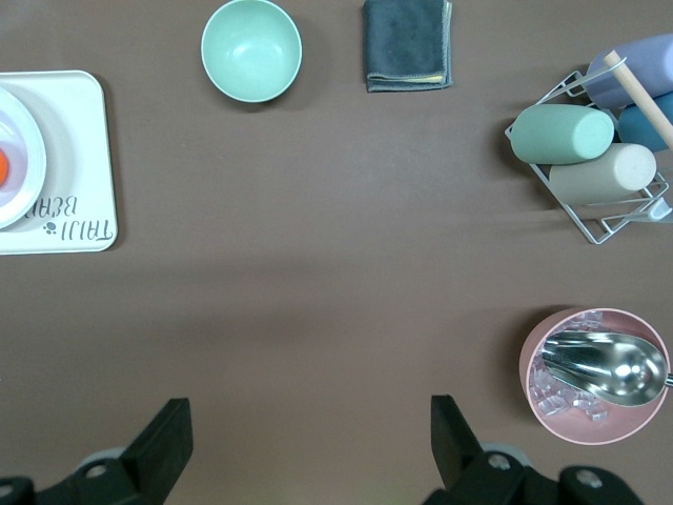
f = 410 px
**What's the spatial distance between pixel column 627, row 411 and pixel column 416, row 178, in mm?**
~457 mm.

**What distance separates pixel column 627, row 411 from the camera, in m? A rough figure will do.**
~0.58 m.

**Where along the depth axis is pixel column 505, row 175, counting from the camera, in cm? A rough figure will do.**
~61 cm.

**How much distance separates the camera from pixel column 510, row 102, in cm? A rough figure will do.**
~60 cm.

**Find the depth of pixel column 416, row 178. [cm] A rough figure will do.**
~61 cm.

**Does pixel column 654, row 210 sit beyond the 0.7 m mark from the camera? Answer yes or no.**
No.

